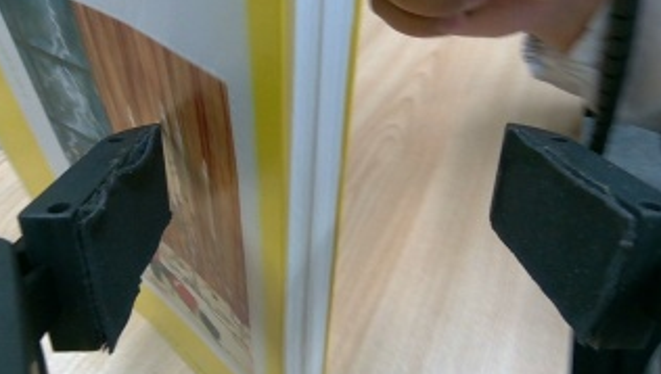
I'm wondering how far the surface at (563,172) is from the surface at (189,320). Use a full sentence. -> Measured in 3D, the distance from the surface at (189,320) to the surface at (563,172) is 13.4 cm.
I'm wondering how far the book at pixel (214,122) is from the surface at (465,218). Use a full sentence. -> Measured in 3D, the distance from the surface at (465,218) to the book at pixel (214,122) is 20.5 cm.
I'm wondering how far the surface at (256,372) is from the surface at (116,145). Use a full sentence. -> Measured in 3D, the distance from the surface at (116,145) to the surface at (256,372) is 9.4 cm.
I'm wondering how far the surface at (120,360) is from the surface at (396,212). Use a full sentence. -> Measured in 3D, the distance from the surface at (396,212) to the surface at (120,360) is 15.6 cm.
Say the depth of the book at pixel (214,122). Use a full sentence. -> The book at pixel (214,122) is at a depth of 8.2 cm.
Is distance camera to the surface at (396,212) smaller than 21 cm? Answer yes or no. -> No.
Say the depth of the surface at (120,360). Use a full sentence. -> Measured from the camera, the surface at (120,360) is 19.0 cm away.
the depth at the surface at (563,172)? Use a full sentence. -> The distance from the camera to the surface at (563,172) is 8.3 cm.
